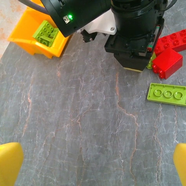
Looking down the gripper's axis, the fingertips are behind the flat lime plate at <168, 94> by 16.5 centimetres.
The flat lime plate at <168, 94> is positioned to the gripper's right.
